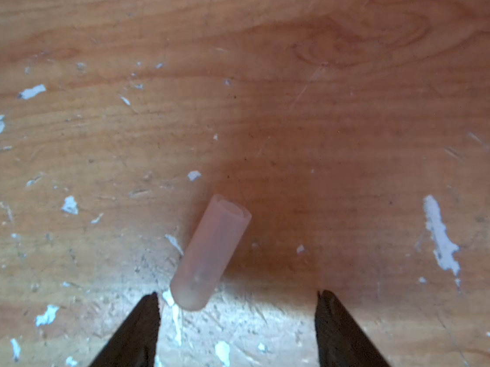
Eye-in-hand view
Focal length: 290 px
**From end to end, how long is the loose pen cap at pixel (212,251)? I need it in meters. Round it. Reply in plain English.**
0.04m or so.

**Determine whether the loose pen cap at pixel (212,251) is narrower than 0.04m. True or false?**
True

